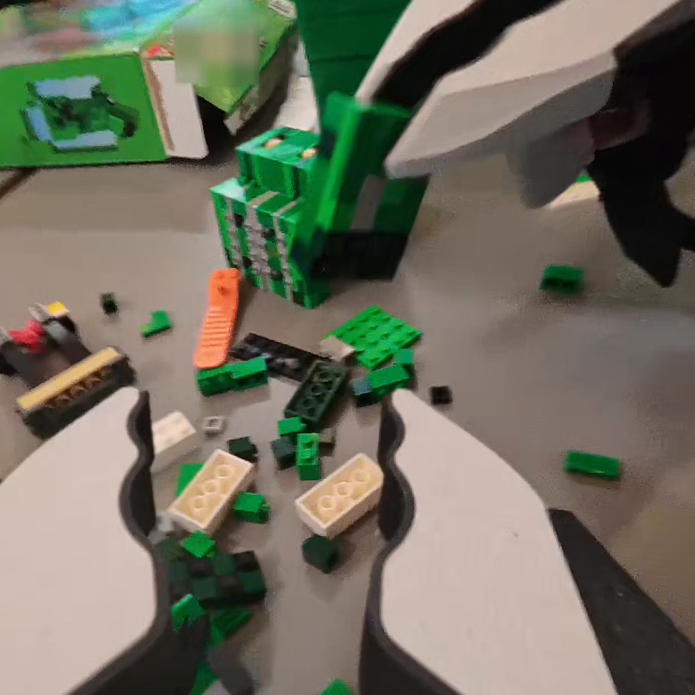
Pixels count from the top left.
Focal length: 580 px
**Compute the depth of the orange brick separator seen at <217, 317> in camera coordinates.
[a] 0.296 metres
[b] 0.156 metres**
a

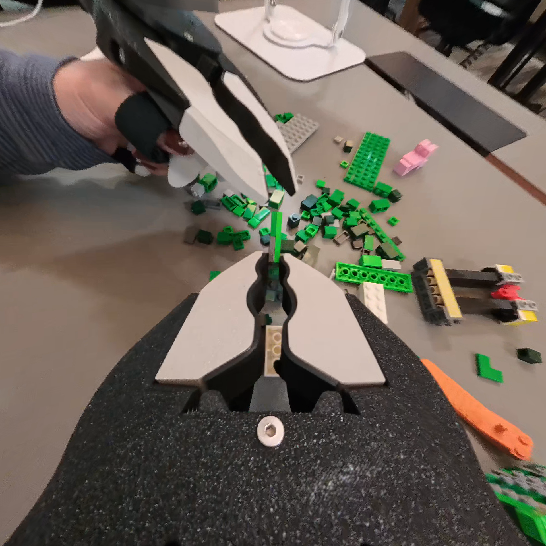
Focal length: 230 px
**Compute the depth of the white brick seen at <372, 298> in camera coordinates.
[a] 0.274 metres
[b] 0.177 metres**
b

